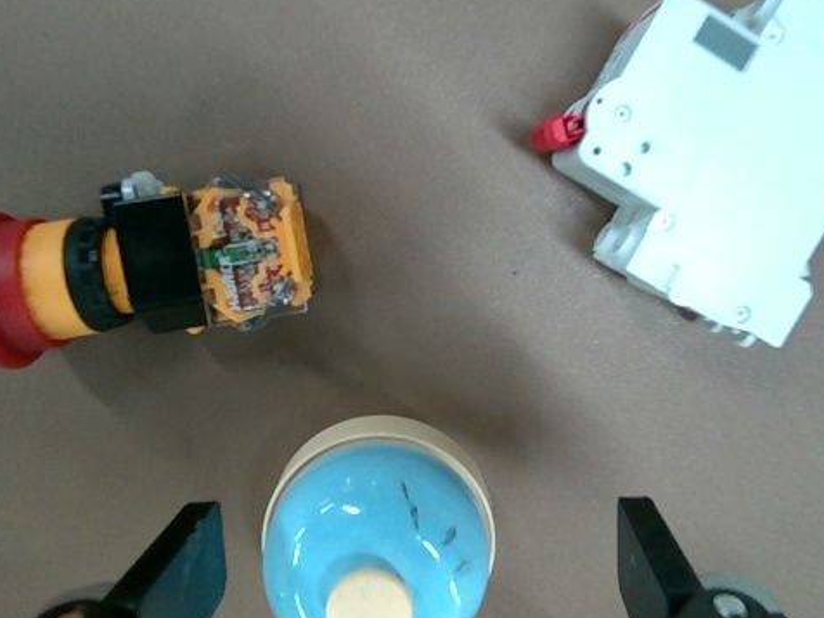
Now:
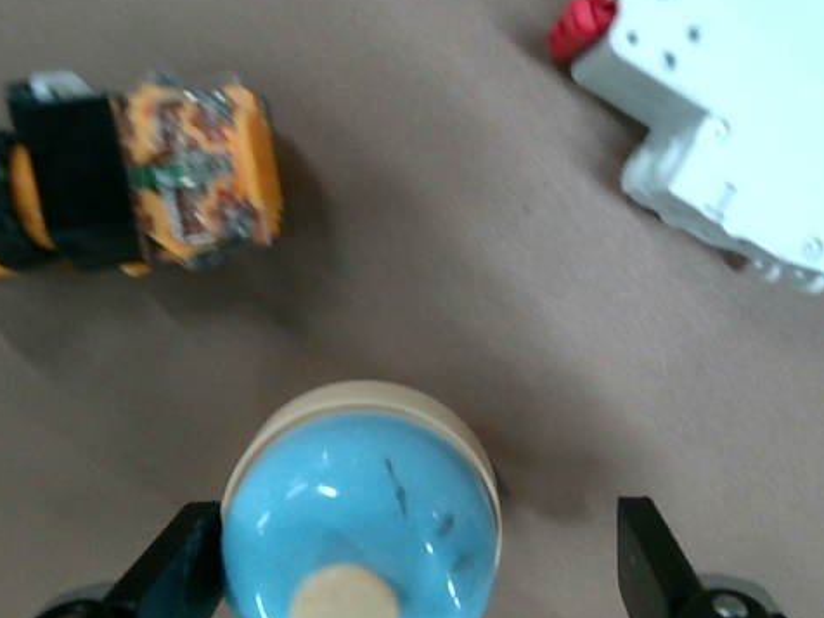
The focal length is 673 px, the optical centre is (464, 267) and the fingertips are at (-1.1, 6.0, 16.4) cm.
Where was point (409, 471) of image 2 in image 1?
[419, 492]
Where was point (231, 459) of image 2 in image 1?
[271, 482]
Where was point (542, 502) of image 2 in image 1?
[528, 513]
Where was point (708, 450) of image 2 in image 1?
[669, 471]
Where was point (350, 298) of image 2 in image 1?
[369, 346]
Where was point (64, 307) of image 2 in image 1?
[132, 356]
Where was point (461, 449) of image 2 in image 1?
[461, 473]
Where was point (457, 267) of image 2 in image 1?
[458, 320]
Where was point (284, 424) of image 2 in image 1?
[316, 454]
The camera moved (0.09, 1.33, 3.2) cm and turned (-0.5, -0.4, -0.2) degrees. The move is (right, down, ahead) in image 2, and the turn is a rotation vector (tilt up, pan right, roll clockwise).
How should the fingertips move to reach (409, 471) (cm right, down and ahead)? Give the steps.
Match in image 1: (419, 492)
Lens distortion: small
Without the rotation = (419, 492) rotated by (0.5, 0.4, 0.2) degrees = (423, 485)
Shift in x = 423 - 409 = 14 px
Pixels from centre = 423 - 464 = -41 px
Depth = (focal length · move right - pixels from centre · move ahead) / shift = (673 · 0.09 - (-41) · 3.2) / 14 = (60.57 - (-131.2)) / 14 = 191.77 / 14 = 13.7 cm
Right of the camera = (x - centre x) · depth / focal length = (409 - 464) · 13.7 / 673 = -1.1 cm
Down from the camera = (y - centre y) · depth / focal length = (471 - 267) · 13.7 / 673 = 4.2 cm
Offset = (right, down, depth) - fingertips = (-1.1, 4.2, 13.7) - (-1.1, 6.0, 16.4) = (0.0, -1.8, -2.7) cm
Between the fingers? no
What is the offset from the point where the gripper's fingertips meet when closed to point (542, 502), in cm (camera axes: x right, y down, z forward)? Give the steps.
Match in image 1: (528, 513)
Lens distortion: small
Without the rotation = (528, 513) rotated by (0.5, 0.4, 0.2) degrees = (532, 507)
Shift in x = 532 - 542 = -10 px
Pixels from centre = 532 - 464 = 68 px
Depth = (focal length · move right - pixels from centre · move ahead) / shift = (673 · 0.09 - 68 · 3.2) / (-10) = (60.57 - 217.6) / (-10) = -157.03 / (-10) = 15.7 cm
Right of the camera = (x - centre x) · depth / focal length = (542 - 464) · 15.7 / 673 = 1.8 cm
Down from the camera = (y - centre y) · depth / focal length = (502 - 267) · 15.7 / 673 = 5.5 cm
Offset = (right, down, depth) - fingertips = (1.8, 5.5, 15.7) - (-1.1, 6.0, 16.4) = (2.9, -0.5, -0.7) cm
Between the fingers? maybe
